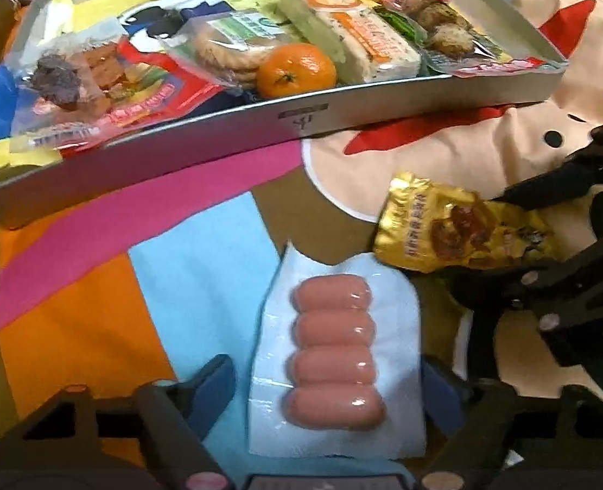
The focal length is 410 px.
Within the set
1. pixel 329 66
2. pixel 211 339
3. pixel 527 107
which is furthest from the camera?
pixel 527 107

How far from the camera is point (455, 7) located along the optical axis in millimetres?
276

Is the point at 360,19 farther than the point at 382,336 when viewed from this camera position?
Yes

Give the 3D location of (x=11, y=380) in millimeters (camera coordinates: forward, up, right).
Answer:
(130, -54, -124)

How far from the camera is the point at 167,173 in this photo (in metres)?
0.186

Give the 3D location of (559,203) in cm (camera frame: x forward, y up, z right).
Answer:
(18.8, 2.5, 14.1)

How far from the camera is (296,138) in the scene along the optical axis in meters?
0.200

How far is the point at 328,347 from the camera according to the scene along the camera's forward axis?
0.147 meters

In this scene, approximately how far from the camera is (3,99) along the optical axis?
181 millimetres

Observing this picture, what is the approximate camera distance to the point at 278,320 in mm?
159

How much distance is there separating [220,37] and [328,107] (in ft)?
0.215

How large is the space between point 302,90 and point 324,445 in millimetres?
148

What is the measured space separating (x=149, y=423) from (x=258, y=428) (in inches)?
2.62

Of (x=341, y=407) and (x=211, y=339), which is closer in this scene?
(x=341, y=407)

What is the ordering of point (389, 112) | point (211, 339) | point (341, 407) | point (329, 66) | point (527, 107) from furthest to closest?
point (527, 107) > point (389, 112) > point (329, 66) > point (211, 339) > point (341, 407)

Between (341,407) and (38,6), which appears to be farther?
(38,6)

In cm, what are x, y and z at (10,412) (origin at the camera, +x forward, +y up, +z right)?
(12.1, -6.5, -12.0)

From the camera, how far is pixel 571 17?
228mm

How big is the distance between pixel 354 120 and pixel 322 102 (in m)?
0.028

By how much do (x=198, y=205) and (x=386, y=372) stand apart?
0.109 metres

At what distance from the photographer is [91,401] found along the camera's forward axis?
8.5 cm

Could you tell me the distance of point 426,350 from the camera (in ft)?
0.506

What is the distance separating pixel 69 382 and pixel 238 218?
0.102 meters
